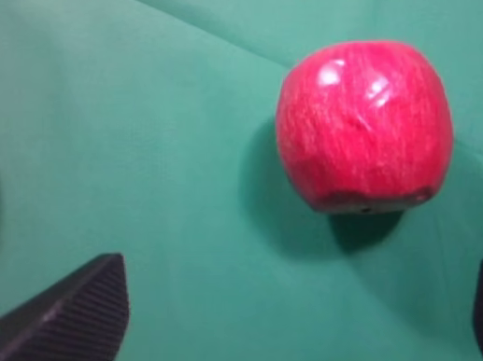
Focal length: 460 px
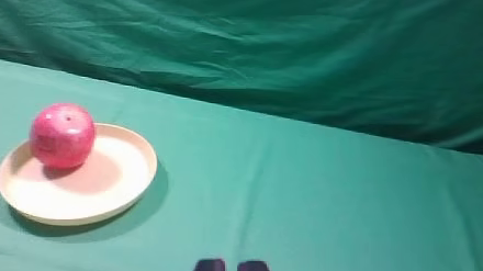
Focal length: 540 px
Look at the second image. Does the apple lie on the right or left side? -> left
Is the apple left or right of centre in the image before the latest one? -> right
